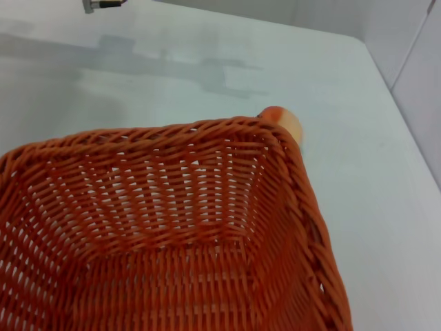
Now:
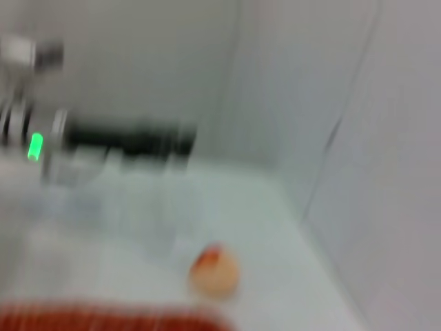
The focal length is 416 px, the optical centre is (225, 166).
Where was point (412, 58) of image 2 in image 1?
out of view
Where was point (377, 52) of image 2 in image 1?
out of view
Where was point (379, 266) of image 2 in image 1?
out of view
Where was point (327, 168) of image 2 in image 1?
[419, 42]
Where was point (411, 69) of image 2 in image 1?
out of view
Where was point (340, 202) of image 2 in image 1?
[428, 83]
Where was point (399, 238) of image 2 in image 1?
out of view
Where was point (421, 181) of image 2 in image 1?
out of view
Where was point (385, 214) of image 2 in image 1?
out of view
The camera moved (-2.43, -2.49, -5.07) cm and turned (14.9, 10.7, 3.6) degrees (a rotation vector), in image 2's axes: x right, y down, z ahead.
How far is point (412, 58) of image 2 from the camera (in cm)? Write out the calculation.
Same point in image 1: out of view, so can't triangulate
Depth ≈ 50.0 cm
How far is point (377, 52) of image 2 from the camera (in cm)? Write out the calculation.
Same point in image 1: out of view, so can't triangulate
Depth ≈ 56.6 cm
